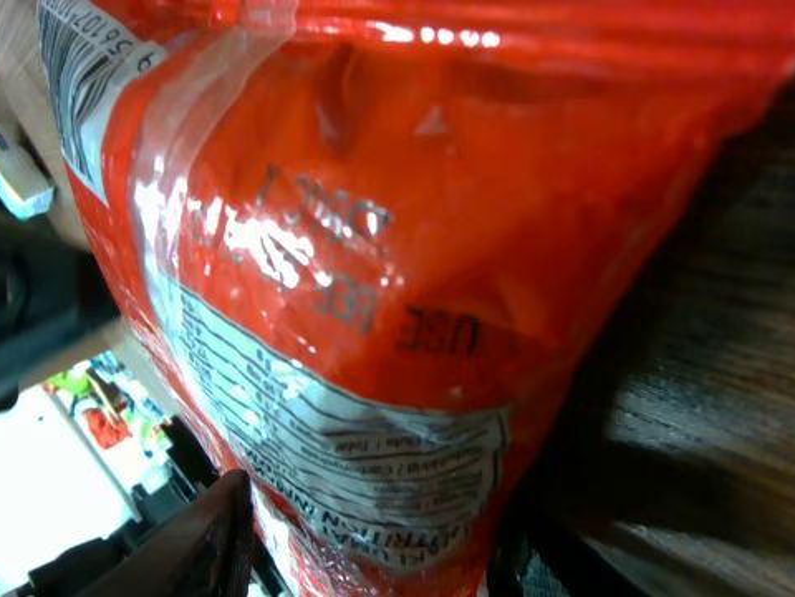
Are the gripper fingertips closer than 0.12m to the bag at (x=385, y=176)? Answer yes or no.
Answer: Yes.
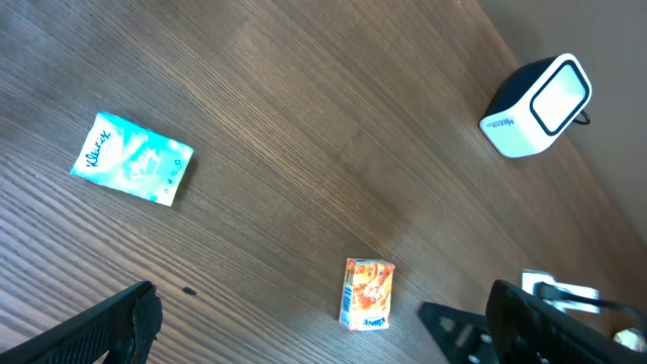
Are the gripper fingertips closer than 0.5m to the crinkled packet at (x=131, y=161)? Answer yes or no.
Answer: Yes.
